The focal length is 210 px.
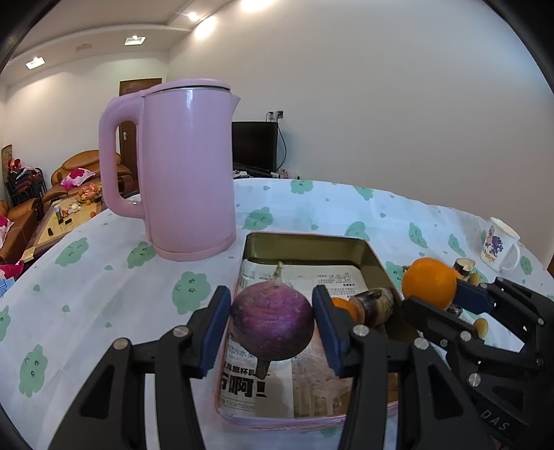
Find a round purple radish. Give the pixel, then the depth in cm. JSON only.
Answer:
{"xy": [272, 322], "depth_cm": 9.8}

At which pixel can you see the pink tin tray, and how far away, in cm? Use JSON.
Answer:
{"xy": [305, 238], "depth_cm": 25.3}

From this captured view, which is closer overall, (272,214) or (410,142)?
(272,214)

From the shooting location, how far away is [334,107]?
1.29 metres

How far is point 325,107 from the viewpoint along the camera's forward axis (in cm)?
133.6

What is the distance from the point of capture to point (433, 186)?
1013 mm

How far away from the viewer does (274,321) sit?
9.8 cm

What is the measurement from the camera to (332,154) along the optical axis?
4.751 ft

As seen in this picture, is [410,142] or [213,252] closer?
[213,252]

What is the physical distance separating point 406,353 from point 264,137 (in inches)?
73.19

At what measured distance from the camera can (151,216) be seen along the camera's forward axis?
24.6cm

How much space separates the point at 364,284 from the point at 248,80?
2.23 m

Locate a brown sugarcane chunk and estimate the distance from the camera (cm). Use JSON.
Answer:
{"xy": [375, 305], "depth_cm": 16.6}

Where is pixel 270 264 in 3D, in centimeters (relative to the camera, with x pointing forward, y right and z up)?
(26.4, -0.1, -3.5)

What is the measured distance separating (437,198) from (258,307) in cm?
142.1

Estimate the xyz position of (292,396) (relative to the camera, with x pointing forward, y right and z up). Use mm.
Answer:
(125, 15, -119)

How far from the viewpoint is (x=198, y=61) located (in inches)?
82.82

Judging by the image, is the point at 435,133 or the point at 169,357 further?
the point at 435,133

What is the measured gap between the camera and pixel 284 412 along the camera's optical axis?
113 millimetres

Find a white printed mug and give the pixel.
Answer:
(499, 244)

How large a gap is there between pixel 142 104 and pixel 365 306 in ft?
1.04
